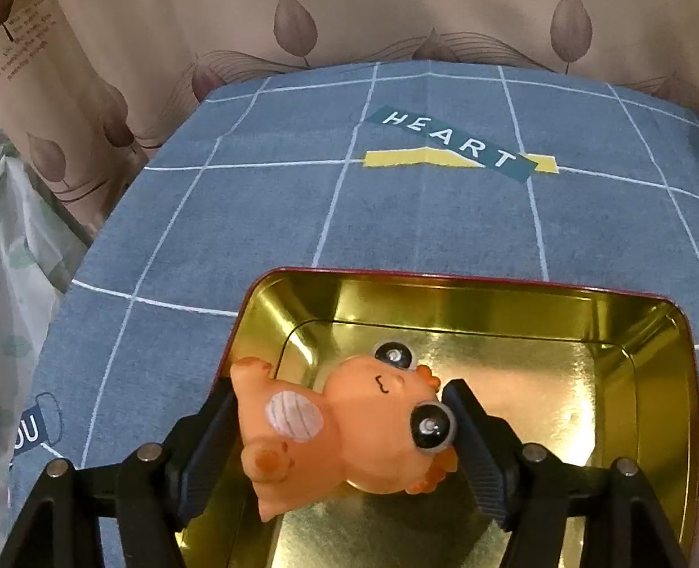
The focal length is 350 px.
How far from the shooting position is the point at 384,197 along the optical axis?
20.7cm

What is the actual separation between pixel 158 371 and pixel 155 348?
0.052 ft

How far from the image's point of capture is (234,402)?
9.6 centimetres

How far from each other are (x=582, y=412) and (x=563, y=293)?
0.063 meters

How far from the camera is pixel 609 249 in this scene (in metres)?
0.157

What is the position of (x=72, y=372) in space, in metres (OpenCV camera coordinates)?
(-0.191, 0.061, 0.176)

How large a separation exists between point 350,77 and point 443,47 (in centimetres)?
10.1

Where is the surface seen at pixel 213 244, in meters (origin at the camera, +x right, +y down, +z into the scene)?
(-0.089, -0.026, 0.214)

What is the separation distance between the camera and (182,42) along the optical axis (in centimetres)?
31.0

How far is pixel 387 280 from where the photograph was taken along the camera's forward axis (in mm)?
120

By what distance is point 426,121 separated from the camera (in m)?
0.241

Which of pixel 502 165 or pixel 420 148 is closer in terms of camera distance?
pixel 502 165

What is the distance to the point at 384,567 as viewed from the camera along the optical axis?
0.105 metres

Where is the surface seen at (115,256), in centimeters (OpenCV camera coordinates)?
(-18.0, -2.1, 22.1)

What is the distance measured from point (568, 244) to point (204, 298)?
213 millimetres

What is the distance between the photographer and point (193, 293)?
196 millimetres

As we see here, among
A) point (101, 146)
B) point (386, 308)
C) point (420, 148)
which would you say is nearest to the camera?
point (386, 308)

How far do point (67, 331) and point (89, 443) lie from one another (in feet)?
0.292

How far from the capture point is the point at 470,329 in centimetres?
14.5

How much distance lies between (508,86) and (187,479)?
13.51 inches

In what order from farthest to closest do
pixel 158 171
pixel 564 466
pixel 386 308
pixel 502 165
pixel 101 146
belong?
pixel 101 146 → pixel 158 171 → pixel 502 165 → pixel 386 308 → pixel 564 466

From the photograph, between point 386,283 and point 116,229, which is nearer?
point 386,283

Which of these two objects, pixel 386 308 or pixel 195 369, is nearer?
pixel 386 308
